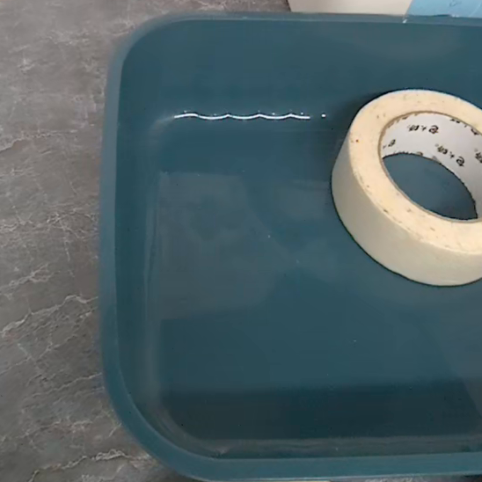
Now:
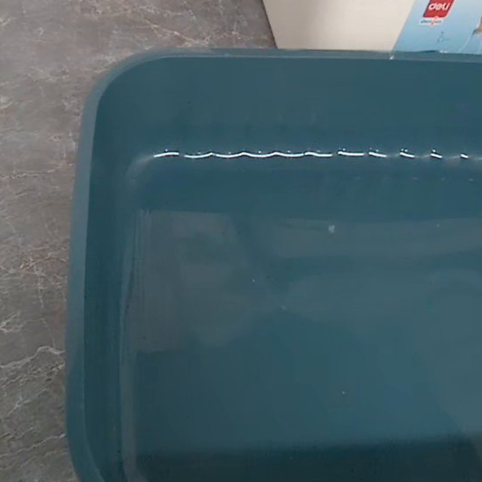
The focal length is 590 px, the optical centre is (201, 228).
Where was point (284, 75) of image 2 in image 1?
[299, 38]
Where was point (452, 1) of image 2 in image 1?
out of view
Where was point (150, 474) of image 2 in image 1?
[174, 412]
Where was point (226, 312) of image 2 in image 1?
[243, 265]
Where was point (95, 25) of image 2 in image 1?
out of view
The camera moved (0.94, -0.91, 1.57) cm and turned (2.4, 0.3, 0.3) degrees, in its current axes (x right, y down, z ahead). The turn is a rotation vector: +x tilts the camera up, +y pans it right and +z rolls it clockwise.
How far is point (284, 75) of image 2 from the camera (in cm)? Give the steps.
Same point in image 1: (299, 38)
Lens distortion: small, but non-square pixels can throw off triangulation
Estimated depth ≈ 35.0 cm
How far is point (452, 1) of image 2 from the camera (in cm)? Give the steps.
Same point in image 1: out of view, so can't triangulate
Estimated depth ≈ 32.9 cm
